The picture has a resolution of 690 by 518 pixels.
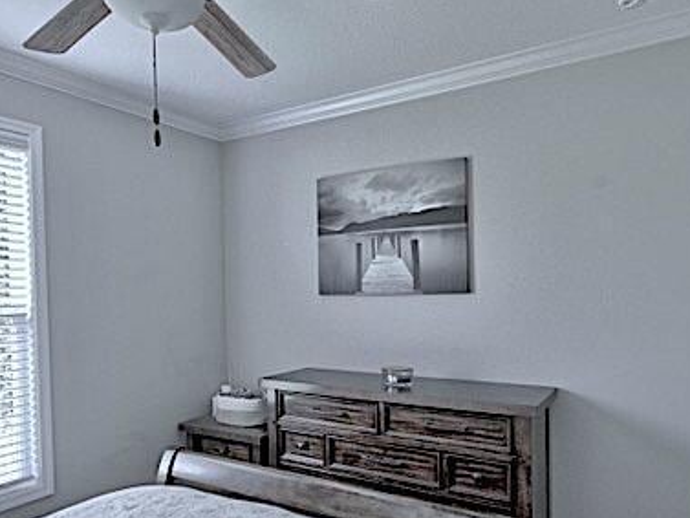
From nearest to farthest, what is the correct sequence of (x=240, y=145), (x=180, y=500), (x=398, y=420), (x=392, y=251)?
(x=180, y=500)
(x=398, y=420)
(x=392, y=251)
(x=240, y=145)

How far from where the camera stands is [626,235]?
258 centimetres

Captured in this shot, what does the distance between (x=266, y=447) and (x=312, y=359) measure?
614 mm

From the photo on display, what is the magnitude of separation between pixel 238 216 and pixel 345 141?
0.96 m

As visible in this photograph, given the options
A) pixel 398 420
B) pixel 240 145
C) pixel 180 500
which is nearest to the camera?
pixel 180 500

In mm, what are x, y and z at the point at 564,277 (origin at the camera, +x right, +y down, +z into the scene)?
(1066, 92, 2730)

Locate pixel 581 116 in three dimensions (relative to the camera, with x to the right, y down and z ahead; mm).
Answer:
(1122, -672, 2715)

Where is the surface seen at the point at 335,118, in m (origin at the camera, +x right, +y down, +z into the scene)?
(-0.05, -0.85, 3.53)

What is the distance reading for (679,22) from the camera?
243cm

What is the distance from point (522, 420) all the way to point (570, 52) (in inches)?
67.4

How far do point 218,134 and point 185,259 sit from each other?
91cm

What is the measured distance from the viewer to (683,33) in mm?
2451

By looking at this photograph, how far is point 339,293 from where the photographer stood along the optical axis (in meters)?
3.47

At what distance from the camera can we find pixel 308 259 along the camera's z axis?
363 cm

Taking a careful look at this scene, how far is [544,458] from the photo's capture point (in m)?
2.61

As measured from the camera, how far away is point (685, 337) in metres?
2.42

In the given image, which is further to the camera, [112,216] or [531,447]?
[112,216]

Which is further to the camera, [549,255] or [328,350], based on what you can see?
[328,350]

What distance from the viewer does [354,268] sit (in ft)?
11.2

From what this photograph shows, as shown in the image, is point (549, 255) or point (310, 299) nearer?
point (549, 255)

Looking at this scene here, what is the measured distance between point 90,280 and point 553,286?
2.45 metres

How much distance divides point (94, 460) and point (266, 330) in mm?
1260

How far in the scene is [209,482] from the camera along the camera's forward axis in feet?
7.59
